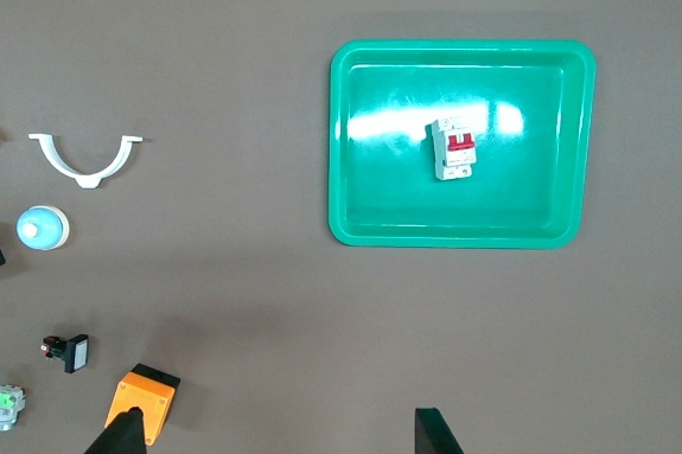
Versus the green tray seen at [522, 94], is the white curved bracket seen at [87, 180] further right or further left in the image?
Left.
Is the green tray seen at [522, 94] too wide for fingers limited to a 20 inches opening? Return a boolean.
False
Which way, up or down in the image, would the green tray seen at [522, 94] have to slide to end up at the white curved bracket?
Down.
